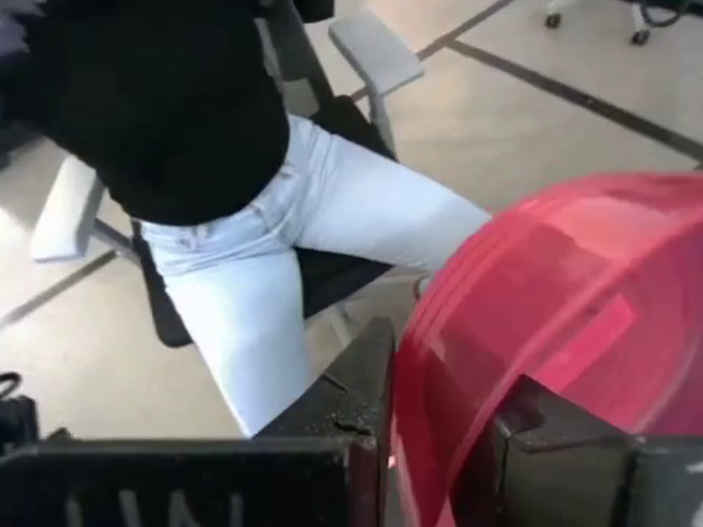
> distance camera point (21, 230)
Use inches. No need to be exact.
91 in
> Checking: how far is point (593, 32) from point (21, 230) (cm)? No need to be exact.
274 cm
